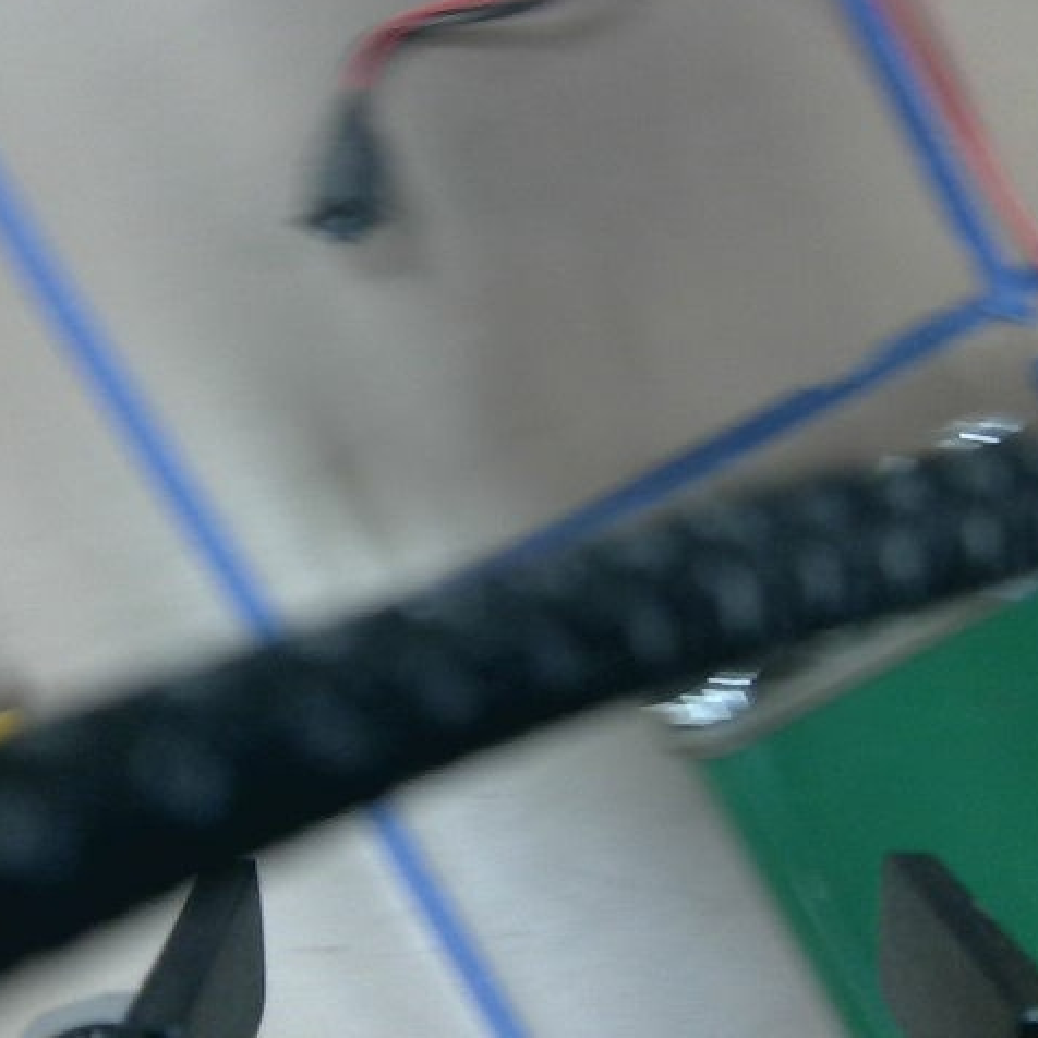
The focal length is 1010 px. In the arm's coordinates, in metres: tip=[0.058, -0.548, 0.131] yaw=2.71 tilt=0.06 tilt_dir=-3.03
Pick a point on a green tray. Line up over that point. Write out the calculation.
Green tray: at (1008, 753)
Going straight down, the gripper lands at: (504, 675)
Gap right in the image ≈ 0.113 m
Gap up in the image ≈ -0.005 m
Image right, in the arm's axes = (cos(yaw), sin(yaw)) = (cos(2.71), sin(2.71)) = (-0.908, 0.418)
Image up, in the arm's axes = (-sin(yaw), cos(yaw)) = (-0.418, -0.908)
Move = gap right × image right + gap up × image up = 0.113 × (-0.908, 0.418) + (-0.005) × (-0.418, -0.908) = (-0.101, 0.052) m
New position = tip + move = (0.058, -0.548) + (-0.101, 0.052) = (-0.043, -0.496) m
Length of the move = √((-0.101)² + 0.052²) = 0.114 m
Lined up before the move (within 0.02 m)? 0.114 ≥ 0.02, so no
